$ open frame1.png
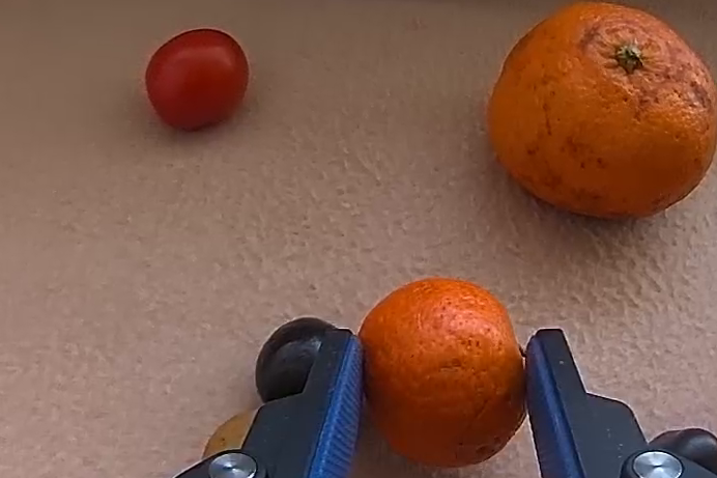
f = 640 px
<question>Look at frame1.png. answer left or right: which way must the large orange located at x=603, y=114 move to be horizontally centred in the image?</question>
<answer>left</answer>
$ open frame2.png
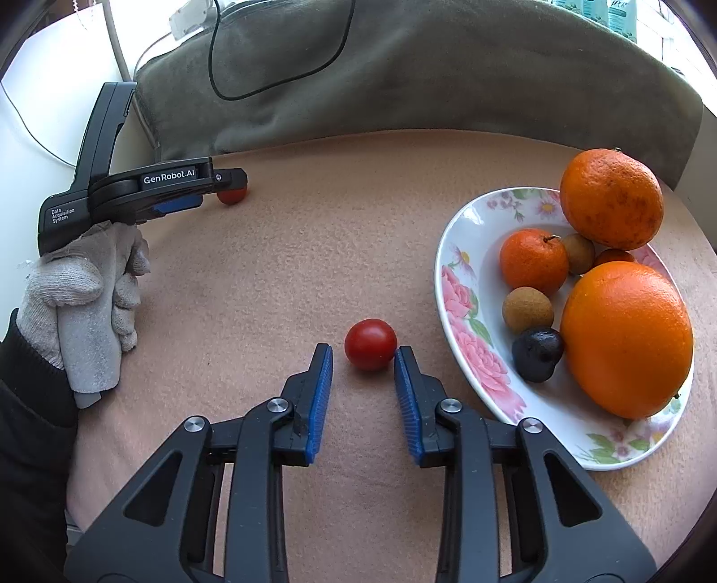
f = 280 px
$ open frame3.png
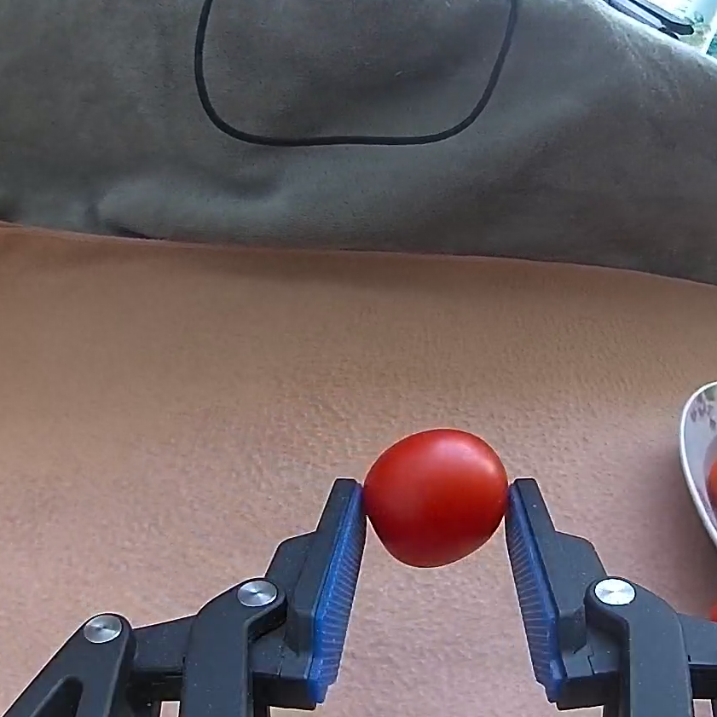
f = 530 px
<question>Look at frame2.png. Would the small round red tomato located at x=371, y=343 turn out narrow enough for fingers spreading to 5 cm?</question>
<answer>yep</answer>
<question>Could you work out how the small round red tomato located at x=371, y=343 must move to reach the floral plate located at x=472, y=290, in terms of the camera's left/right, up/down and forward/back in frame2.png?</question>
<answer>4.9 cm to the right / 2.3 cm up / 0.8 cm forward</answer>
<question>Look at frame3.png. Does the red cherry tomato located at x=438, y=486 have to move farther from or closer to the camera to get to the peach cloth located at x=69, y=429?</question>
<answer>farther</answer>
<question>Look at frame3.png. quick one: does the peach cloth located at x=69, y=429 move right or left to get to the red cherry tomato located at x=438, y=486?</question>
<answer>right</answer>
